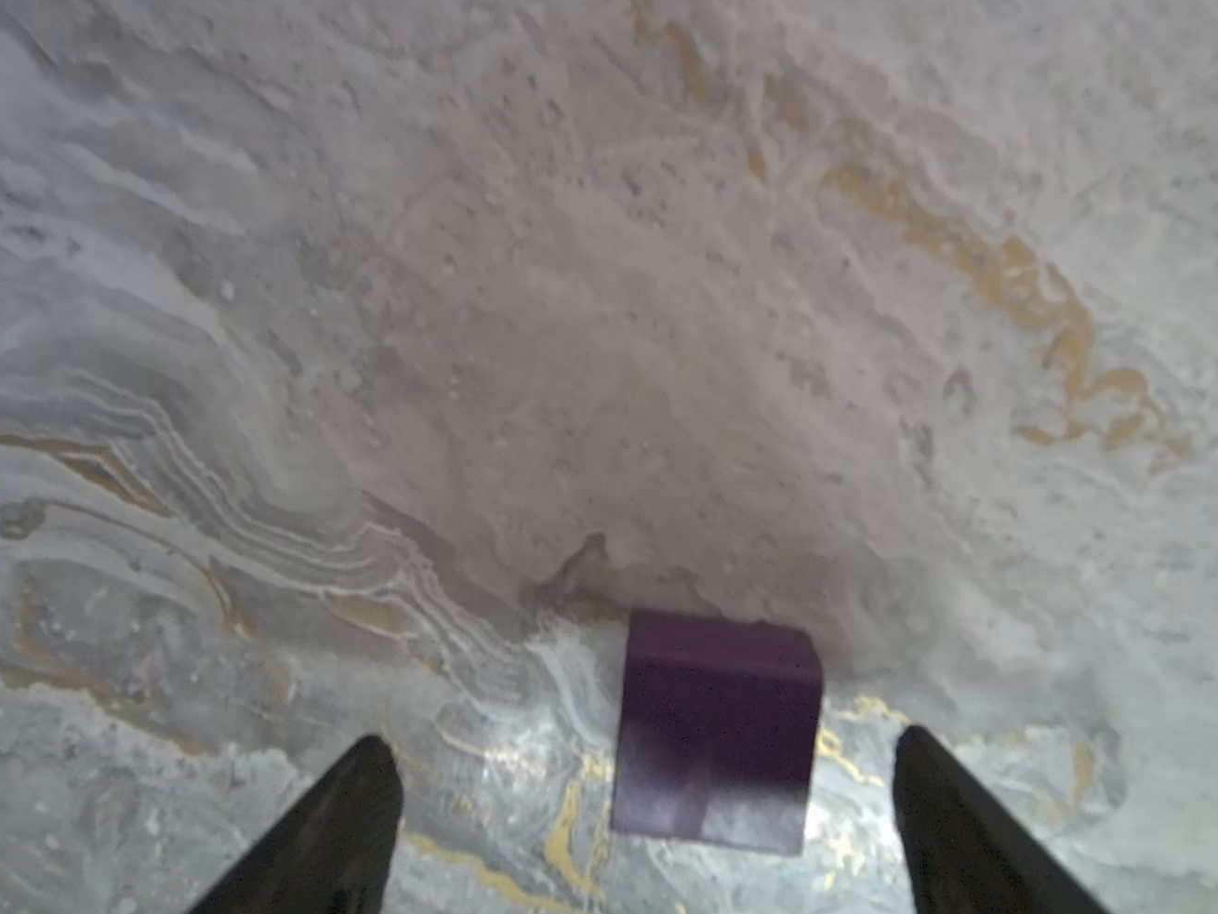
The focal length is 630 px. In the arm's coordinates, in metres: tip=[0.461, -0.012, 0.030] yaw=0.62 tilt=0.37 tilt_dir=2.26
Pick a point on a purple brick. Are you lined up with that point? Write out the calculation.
Purple brick: pixel (713, 737)
Spot straight below the gripper: (645, 758)
Offset right in the image ≈ 0.011 m
Offset up in the image ≈ 0.005 m
Image right, in the arm's axes = (cos(yaw), sin(yaw)) = (cos(0.62), sin(0.62)) = (0.814, 0.581)
Image up, in the arm's axes = (-sin(yaw), cos(yaw)) = (-0.581, 0.814)
Move = offset right × image right + offset up × image up = 0.011 × (0.814, 0.581) + 0.005 × (-0.581, 0.814) = (0.006, 0.010) m
Goal = tip + move = (0.461, -0.012) + (0.006, 0.010) = (0.467, -0.002) m
Distance to move = √(0.006² + 0.010²) = 0.012 m
Lined up (within 0.02 m)? 0.012 < 0.02, so yes
